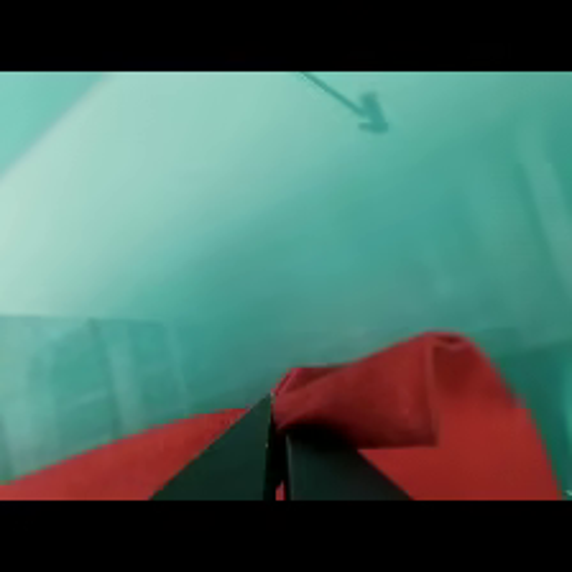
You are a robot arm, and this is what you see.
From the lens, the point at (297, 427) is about 14.0 centimetres away.
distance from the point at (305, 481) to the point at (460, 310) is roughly 14.9 centimetres
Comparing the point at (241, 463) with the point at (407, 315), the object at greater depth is the point at (407, 315).
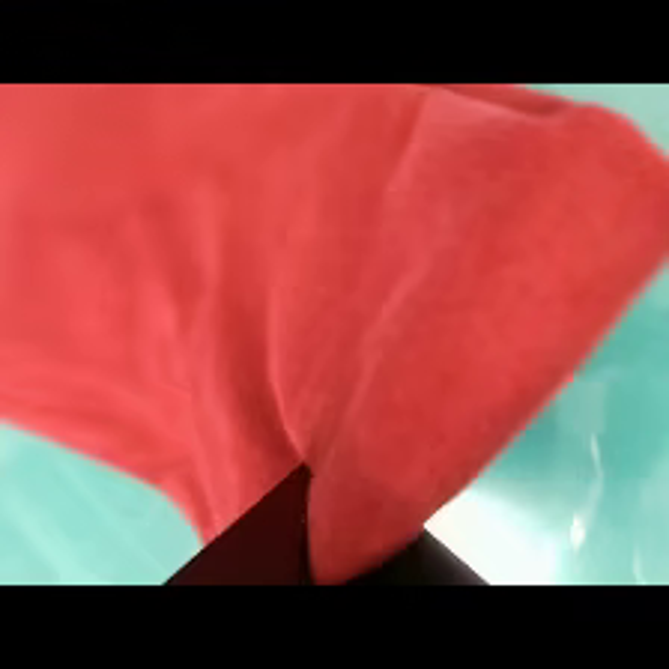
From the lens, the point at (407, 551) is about 11.6 centimetres away.
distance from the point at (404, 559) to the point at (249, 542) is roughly 2.7 centimetres
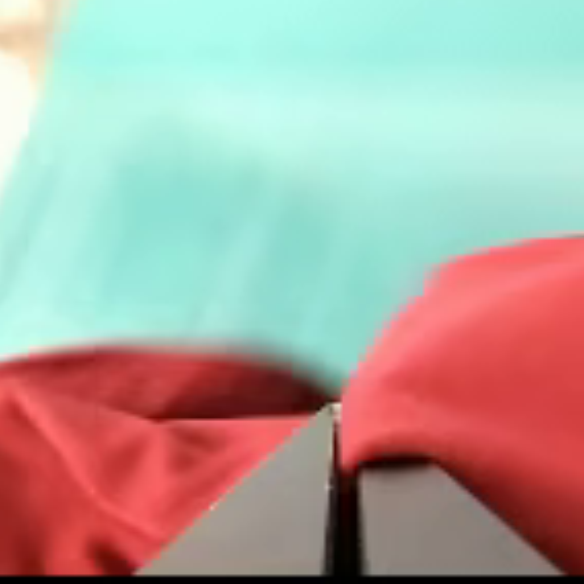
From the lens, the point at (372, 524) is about 12.0 centimetres away.
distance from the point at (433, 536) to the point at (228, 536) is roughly 2.5 centimetres
